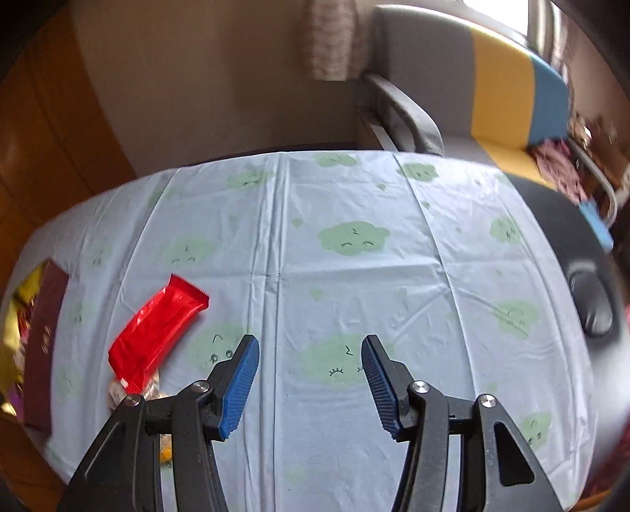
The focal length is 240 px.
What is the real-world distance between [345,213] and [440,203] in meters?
0.124

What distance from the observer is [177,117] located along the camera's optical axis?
0.952m

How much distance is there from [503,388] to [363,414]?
0.428 ft

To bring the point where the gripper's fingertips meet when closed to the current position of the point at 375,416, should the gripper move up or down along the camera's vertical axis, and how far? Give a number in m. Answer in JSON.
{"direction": "down", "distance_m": 0.067}

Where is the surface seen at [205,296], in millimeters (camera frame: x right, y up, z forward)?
(-93, -19, 202)

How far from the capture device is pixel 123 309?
0.691ft

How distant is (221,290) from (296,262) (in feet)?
0.249

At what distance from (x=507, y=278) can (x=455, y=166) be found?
8.02 inches

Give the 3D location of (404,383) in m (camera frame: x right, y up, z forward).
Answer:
(0.035, -0.040, 0.078)

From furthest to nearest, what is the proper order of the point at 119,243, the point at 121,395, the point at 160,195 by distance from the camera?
the point at 160,195 → the point at 119,243 → the point at 121,395

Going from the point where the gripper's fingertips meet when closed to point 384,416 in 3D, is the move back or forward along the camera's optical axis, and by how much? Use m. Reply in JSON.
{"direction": "back", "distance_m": 0.055}

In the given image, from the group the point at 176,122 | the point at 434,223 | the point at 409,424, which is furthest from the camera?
the point at 176,122

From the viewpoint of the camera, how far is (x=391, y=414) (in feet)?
0.226

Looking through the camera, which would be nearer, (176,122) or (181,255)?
(181,255)

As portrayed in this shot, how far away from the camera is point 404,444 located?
0.445ft

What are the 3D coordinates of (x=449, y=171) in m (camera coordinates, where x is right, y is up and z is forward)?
(0.209, 0.155, 0.294)

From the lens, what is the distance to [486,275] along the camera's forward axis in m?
0.203

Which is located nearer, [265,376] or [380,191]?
[265,376]

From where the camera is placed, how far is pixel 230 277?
8.86 inches

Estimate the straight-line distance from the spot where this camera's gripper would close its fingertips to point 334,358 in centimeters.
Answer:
6.0

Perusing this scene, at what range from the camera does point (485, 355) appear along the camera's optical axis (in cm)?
16.2

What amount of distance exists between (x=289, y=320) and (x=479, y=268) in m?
0.200

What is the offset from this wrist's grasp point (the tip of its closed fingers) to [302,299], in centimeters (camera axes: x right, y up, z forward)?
(-0.7, 1.6, 7.9)

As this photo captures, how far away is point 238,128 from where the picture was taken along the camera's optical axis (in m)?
1.061

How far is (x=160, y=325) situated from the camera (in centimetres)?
17.6

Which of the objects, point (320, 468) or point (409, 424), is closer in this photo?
point (409, 424)

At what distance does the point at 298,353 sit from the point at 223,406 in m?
0.117
